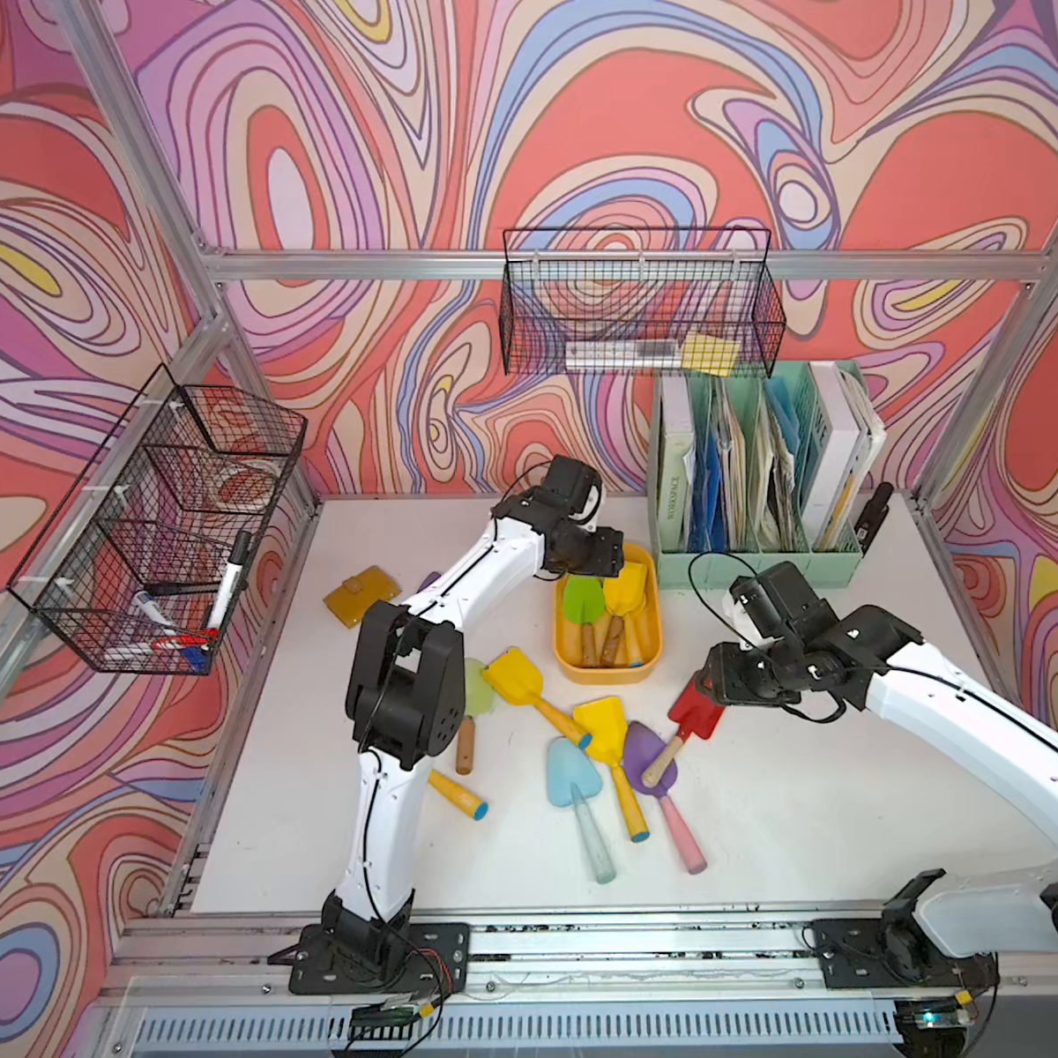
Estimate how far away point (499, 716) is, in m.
0.955
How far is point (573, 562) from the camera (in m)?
0.851
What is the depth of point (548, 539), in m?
0.715
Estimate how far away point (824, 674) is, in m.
0.559
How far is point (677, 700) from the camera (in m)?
0.958
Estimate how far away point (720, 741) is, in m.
0.926
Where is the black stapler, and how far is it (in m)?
(875, 510), 1.171 m
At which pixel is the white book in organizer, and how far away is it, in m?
(847, 461), 0.985 m
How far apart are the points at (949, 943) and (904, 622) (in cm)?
32.4
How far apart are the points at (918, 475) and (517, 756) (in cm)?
91.5
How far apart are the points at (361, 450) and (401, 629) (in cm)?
69.4
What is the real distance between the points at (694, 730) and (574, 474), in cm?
41.4
